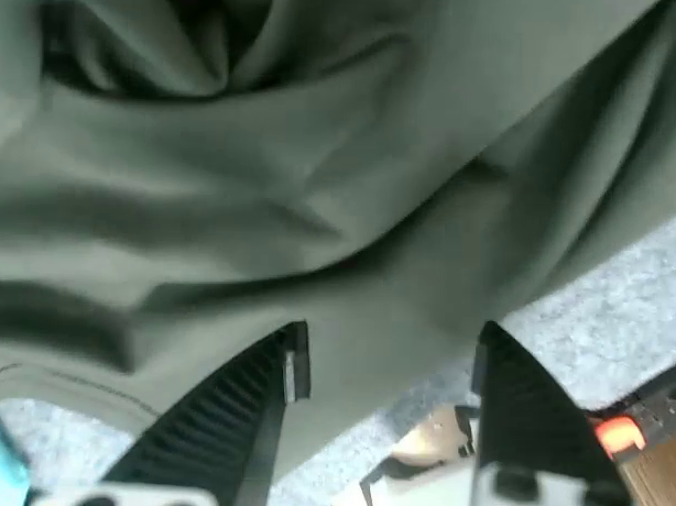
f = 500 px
depth from camera for point <197, 153>
=> I'd say 13.7 cm.
depth from camera for the olive cloth seen at <317, 185>
=> I'd say 14.6 cm.
depth from camera for point <311, 105>
=> I'd say 13.2 cm.
depth from camera for point <132, 138>
=> I'd say 13.2 cm.
depth from camera for point <476, 163>
=> I'd say 15.0 cm.
